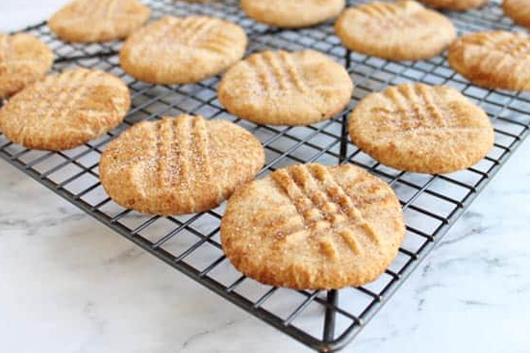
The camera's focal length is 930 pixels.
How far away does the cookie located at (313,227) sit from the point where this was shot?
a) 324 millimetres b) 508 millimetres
a
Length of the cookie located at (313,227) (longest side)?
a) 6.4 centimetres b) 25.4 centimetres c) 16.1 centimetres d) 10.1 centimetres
a
